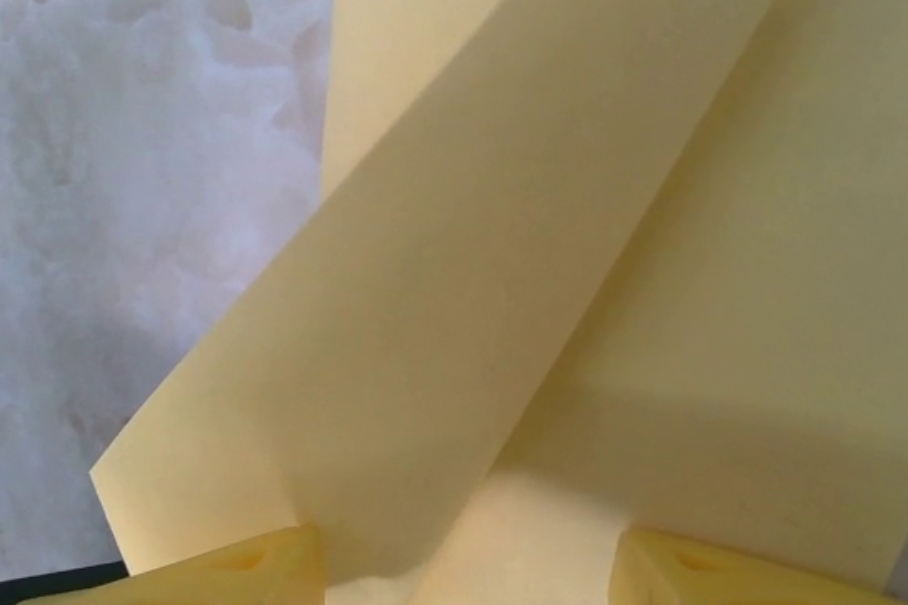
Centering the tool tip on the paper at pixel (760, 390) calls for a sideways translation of 0.034 m to the right.
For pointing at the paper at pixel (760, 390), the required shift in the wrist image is up.
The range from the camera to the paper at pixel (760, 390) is 0.078 m.
